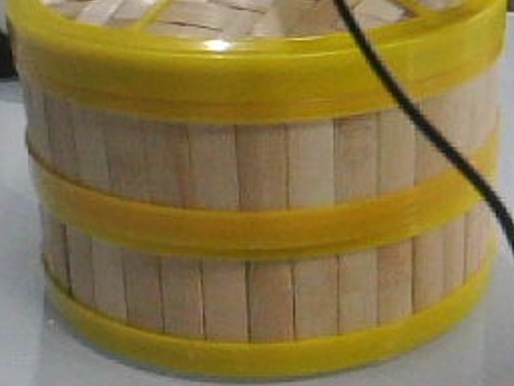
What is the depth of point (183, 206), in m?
0.371
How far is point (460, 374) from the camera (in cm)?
41.0
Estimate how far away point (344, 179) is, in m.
0.371
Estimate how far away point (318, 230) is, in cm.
37.5
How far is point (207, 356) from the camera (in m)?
0.397
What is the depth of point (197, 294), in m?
0.389
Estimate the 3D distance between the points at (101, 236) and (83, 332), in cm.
5.5
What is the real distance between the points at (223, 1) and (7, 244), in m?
0.216
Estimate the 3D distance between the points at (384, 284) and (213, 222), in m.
0.076
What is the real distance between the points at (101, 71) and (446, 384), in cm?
18.4
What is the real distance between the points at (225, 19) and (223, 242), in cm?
8.4
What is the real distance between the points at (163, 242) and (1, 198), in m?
0.234
